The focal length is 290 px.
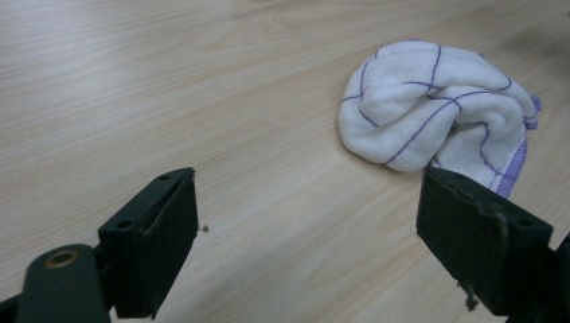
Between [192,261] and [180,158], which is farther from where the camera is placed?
[180,158]

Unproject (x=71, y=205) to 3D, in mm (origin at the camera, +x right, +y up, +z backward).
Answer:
(-99, -20, -135)

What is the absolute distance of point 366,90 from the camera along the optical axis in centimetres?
18.0

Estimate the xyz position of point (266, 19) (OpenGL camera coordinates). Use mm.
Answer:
(-16, 126, -259)

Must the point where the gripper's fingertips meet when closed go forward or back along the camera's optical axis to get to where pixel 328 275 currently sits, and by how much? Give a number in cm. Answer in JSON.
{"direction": "forward", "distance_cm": 2.2}

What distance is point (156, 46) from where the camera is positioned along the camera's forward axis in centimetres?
21.3

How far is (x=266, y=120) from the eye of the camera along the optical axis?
187mm

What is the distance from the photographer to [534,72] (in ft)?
0.911

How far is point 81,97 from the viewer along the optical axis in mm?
173

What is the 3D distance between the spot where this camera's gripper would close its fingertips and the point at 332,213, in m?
0.049

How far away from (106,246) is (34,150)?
0.414 feet

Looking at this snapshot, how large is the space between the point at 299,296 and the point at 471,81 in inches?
5.92

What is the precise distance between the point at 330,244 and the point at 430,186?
0.231 ft

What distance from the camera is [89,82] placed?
0.181 meters

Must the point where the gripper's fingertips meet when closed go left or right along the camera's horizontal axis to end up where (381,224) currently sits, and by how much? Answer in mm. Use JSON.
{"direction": "right", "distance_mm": 42}

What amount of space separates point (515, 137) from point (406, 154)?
7.2 centimetres

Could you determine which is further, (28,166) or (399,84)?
(399,84)

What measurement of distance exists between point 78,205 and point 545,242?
0.551ft

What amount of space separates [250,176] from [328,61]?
0.424ft

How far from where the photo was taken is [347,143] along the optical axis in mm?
183

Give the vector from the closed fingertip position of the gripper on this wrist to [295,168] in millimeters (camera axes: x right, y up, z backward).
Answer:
(-4, 3, -55)

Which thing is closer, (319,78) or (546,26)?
(319,78)

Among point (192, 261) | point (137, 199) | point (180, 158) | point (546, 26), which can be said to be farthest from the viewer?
point (546, 26)

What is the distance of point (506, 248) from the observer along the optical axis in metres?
0.061

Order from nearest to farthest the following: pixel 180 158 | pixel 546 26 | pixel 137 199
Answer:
pixel 137 199 < pixel 180 158 < pixel 546 26

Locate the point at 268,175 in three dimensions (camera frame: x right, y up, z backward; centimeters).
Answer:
(-0.9, -0.8, -16.3)

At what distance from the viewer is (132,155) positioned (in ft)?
0.512
